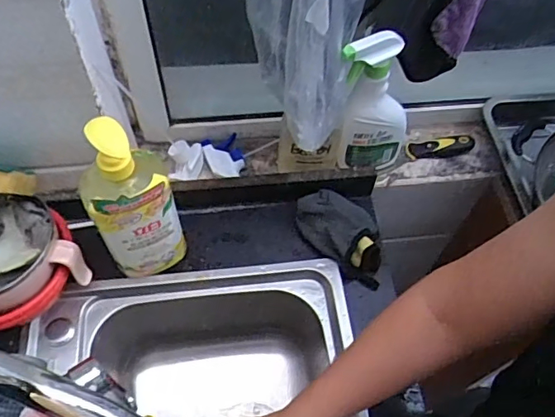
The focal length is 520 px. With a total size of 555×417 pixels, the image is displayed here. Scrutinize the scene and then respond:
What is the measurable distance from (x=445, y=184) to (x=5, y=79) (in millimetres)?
626

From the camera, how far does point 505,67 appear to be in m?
0.92

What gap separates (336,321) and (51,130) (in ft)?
1.41

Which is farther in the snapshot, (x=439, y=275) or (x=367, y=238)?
(x=367, y=238)

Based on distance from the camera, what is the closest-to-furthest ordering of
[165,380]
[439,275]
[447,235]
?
[439,275]
[165,380]
[447,235]

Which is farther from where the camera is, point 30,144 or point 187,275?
point 187,275

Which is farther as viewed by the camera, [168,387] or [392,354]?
[168,387]

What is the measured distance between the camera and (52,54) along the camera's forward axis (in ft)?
1.71

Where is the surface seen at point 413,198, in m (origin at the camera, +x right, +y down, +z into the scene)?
(0.222, -0.016, 0.846)

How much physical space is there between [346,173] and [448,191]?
19.9 cm

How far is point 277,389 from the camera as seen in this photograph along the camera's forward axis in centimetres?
80.6

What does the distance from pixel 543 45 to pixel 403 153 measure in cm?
38.2

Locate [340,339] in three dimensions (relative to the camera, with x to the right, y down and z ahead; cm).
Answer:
(8.3, 17.1, 67.6)

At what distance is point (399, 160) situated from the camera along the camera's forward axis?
2.778ft

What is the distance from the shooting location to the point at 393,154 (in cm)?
79.2

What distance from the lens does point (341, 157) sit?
778 mm

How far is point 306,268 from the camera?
28.23 inches

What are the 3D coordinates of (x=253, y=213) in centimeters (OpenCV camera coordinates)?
(-3.6, 0.7, 76.1)

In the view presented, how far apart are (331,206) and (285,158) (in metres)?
0.12

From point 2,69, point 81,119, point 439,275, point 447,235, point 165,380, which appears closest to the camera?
point 439,275

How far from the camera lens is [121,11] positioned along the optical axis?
24.81 inches

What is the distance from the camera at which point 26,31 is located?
0.49 metres

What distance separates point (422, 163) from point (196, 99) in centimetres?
37.5
